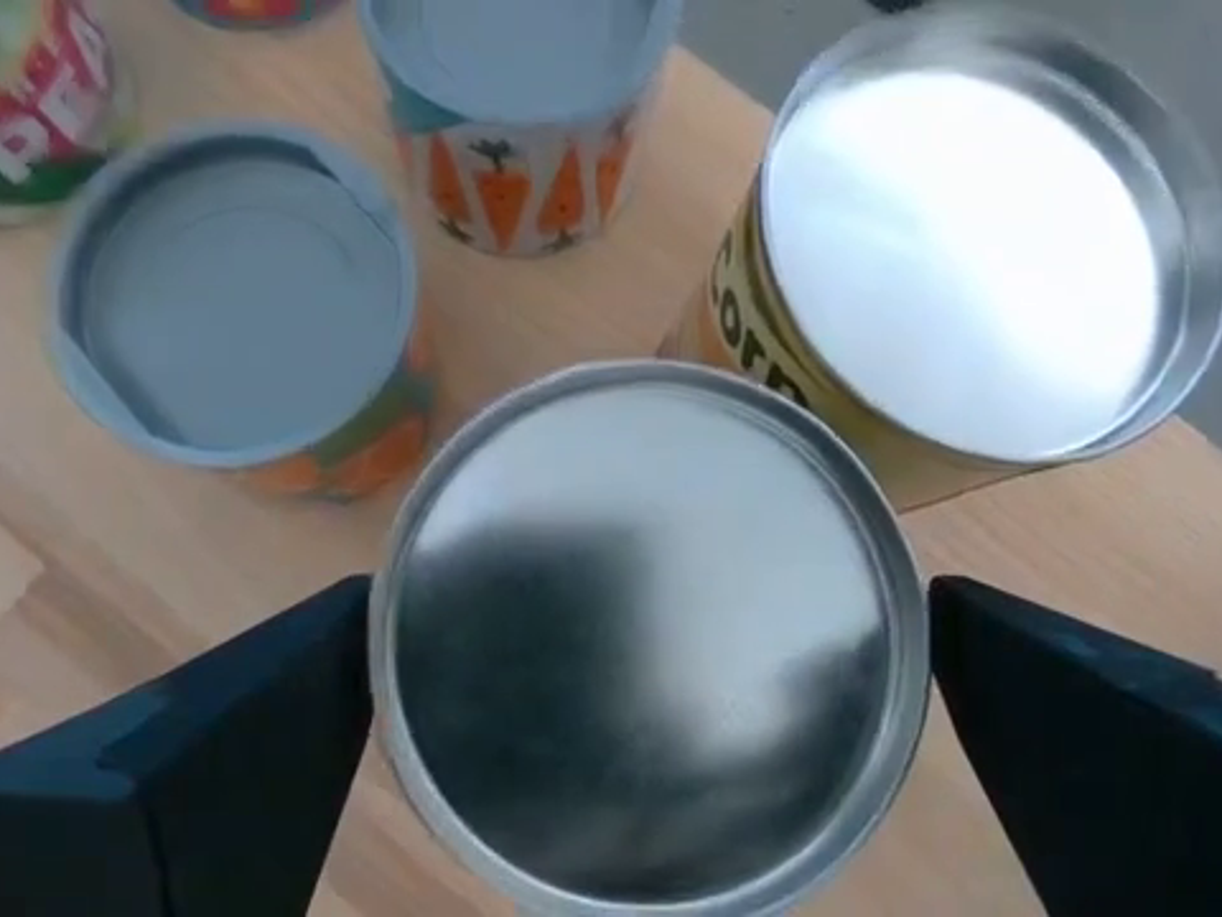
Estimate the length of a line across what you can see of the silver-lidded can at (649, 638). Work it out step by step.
Actual size ≈ 6.6 cm
Opposite edges: (370, 638), (927, 638)
Size in the image = 927 - 370 = 557 px
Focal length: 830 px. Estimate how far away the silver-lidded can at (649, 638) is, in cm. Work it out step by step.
Depth = focal length * actual size / size in the image = 830 * 6.6 / 557 = 9.8 cm
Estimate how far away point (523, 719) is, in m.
0.09
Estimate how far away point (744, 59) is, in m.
1.40
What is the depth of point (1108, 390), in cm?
11.1
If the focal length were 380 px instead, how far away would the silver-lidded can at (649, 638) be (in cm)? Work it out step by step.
Depth = focal length * actual size / size in the image = 380 * 6.6 / 557 = 4.5 cm
